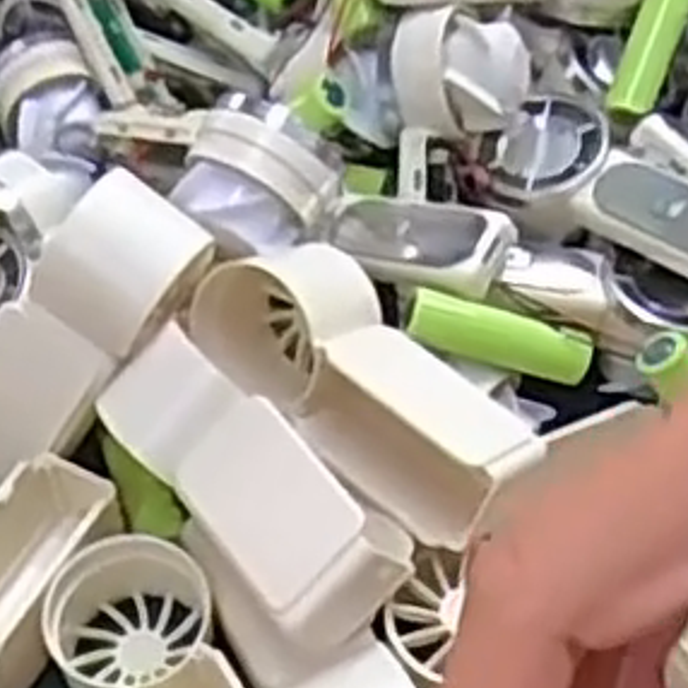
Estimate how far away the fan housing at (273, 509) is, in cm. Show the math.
Opposite edges: (121, 371), (374, 617)
Actual size ≈ 8.5 cm
Apparent size = √((374 - 121)² + (617 - 371)²) = 353 px
Focal length ≈ 1430 px
Depth = focal length · actual size / apparent size = 1430 · 8.5 / 353 = 34.4 cm
